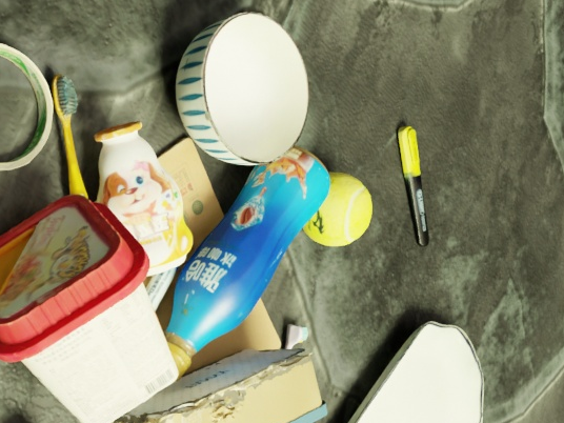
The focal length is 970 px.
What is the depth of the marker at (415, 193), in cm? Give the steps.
Edges: (405, 125), (424, 246)
True size across the line of sight ≈ 12.3 cm
Size in the image = √((424 - 405)² + (246 - 125)²) = 122 px
Depth = focal length · true size / size in the image = 970 · 12.3 / 122 = 97.8 cm
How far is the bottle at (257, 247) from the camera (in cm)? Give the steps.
Edges: (318, 158), (172, 358)
True size across the line of sight ≈ 19.7 cm
Size in the image = √((318 - 172)² + (358 - 158)²) = 248 px
Depth = focal length · true size / size in the image = 970 · 19.7 / 248 = 77.1 cm
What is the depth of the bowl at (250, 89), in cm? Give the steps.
Edges: (242, 12), (241, 165)
True size across the line of sight ≈ 12.2 cm
Size in the image = √((242 - 241)² + (165 - 12)²) = 153 px
Depth = focal length · true size / size in the image = 970 · 12.2 / 153 = 77.3 cm
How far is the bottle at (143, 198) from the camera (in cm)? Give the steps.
Edges: (100, 132), (180, 265)
True size across the line of sight ≈ 11.4 cm
Size in the image = √((180 - 100)² + (265 - 132)²) = 155 px
Depth = focal length · true size / size in the image = 970 · 11.4 / 155 = 71.3 cm
